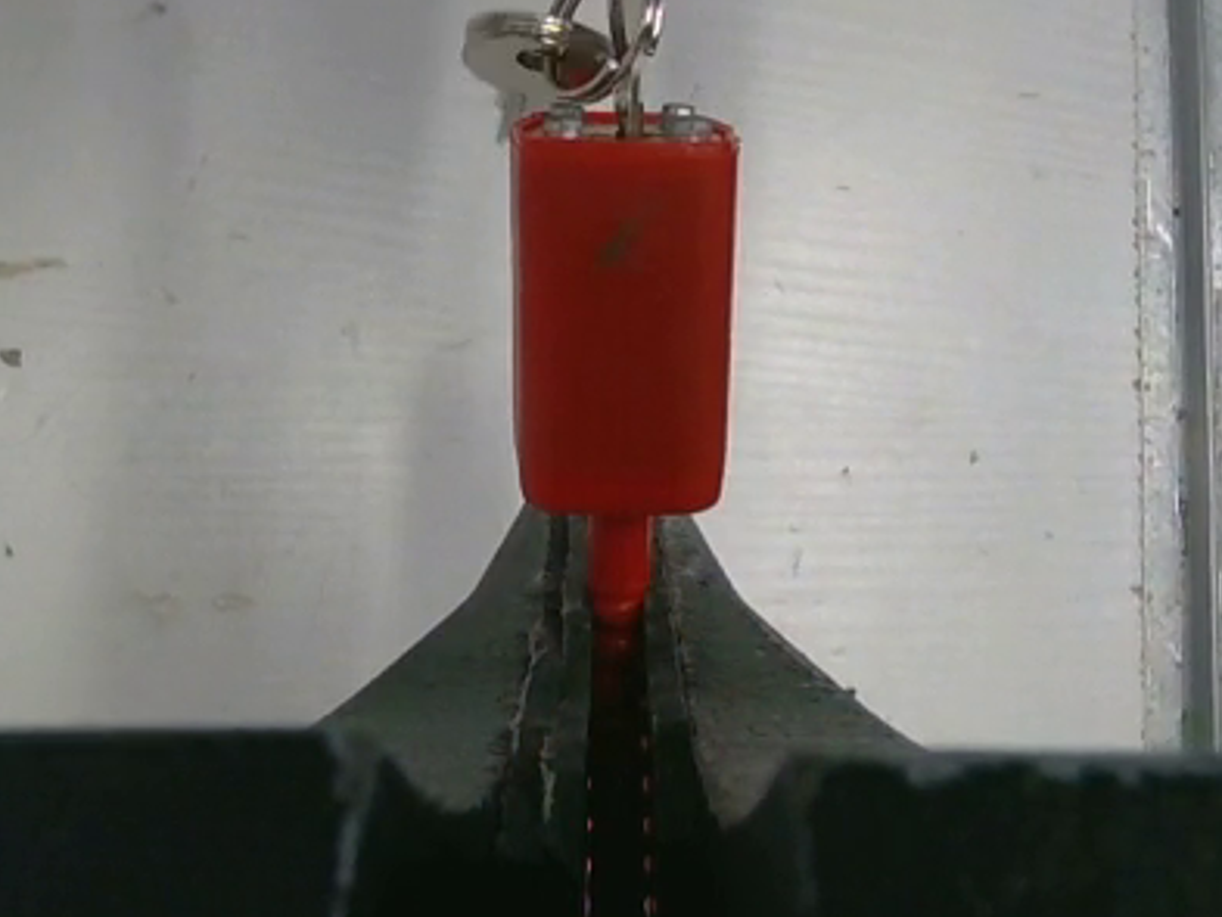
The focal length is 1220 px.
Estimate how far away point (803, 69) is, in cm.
26.3
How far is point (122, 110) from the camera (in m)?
0.231
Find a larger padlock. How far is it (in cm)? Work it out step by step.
Location: (623, 219)
Edges: (623, 138), (623, 514)
Apparent span = 514 − 138 = 376 px
Real span ≈ 3.0 cm
Distance from the camera = focal length × real span / apparent span = 1220 × 3.0 / 376 = 9.7 cm
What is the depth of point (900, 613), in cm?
25.1
